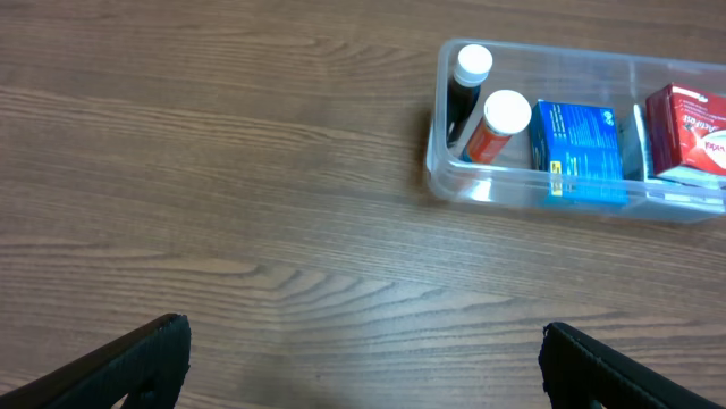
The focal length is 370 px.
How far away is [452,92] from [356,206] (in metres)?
0.145

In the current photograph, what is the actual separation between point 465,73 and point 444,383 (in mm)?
275

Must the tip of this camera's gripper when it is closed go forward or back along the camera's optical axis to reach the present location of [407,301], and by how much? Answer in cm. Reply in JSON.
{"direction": "forward", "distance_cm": 26.2}

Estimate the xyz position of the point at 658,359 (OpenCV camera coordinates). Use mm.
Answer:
(280, 147, 348)

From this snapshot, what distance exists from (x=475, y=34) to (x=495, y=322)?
34.8 cm

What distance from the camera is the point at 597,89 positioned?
1.228 ft

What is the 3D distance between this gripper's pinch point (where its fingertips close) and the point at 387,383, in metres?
0.270

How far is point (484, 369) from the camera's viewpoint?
0.340 m

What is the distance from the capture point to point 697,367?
0.347 m

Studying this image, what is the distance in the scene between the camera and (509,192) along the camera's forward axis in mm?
346

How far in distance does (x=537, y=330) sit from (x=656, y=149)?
0.682 feet

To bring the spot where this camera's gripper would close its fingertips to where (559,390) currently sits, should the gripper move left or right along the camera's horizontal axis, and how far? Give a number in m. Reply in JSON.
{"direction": "right", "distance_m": 0.048}

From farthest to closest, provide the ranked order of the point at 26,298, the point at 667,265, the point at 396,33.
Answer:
the point at 396,33
the point at 667,265
the point at 26,298

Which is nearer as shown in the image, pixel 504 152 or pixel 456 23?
pixel 504 152

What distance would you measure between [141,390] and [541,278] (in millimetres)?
369

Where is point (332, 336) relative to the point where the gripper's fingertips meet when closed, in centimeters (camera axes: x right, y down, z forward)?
(-2.9, 8.9, 24.9)

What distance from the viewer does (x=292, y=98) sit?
426 millimetres

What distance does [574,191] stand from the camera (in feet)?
1.109

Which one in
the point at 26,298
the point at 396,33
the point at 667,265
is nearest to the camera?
the point at 26,298

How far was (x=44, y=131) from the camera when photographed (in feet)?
1.317

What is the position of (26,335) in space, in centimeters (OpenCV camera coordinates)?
(-30.9, 11.9, 33.4)

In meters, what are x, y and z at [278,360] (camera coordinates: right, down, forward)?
(-0.079, 0.142, 0.335)

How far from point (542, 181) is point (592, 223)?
0.129m

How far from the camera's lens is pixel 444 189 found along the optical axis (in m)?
0.358

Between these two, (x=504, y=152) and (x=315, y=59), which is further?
(x=315, y=59)

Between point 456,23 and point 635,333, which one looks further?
point 456,23

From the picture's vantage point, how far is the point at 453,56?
1.093ft
